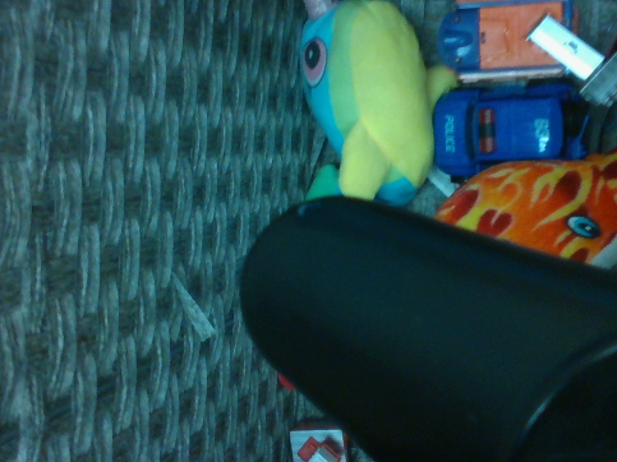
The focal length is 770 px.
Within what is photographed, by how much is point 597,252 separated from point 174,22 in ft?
0.905

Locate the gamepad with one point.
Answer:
(450, 370)

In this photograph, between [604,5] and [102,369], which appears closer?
[102,369]

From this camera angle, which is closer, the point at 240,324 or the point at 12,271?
the point at 12,271

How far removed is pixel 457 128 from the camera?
0.532 metres

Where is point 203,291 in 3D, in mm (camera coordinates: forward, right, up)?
(458, -62, -36)

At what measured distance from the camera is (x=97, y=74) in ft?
1.173

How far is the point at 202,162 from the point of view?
1.474ft

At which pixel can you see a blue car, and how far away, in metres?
[505,132], 0.504 metres

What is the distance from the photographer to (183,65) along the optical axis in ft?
1.398

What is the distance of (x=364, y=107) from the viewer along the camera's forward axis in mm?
516

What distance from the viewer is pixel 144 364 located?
15.95 inches

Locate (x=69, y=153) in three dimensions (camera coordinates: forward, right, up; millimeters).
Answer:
(341, -104, 34)

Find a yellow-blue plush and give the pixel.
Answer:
(373, 101)

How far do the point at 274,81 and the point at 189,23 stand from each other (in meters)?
0.109

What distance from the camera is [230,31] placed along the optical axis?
1.546 feet

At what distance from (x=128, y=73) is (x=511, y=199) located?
0.235m

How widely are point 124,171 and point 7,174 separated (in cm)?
7.8

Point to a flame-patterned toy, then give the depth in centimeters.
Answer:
(563, 208), 46.0 centimeters

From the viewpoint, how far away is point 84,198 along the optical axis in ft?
1.154
